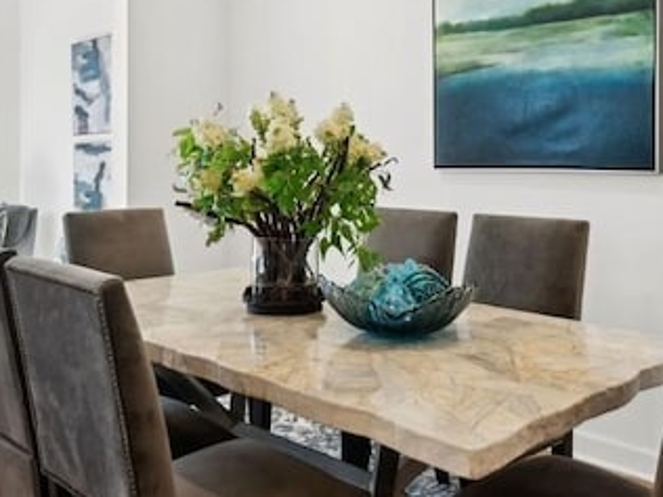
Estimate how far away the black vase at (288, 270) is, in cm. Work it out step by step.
Endpoints: (283, 236), (283, 316)
Physical size ≈ 20.8 cm
Apparent size = 316 − 236 = 80 px
Focal length ≈ 790 px
Distance = focal length × physical size / apparent size = 790 × 20.8 / 80 = 205.4 cm
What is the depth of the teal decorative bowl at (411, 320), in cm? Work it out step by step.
Endpoints: (323, 296), (471, 301)
Physical size ≈ 33.4 cm
Apparent size = √((471 − 323)² + (301 − 296)²) = 148 px
Distance = focal length × physical size / apparent size = 790 × 33.4 / 148 = 178.3 cm
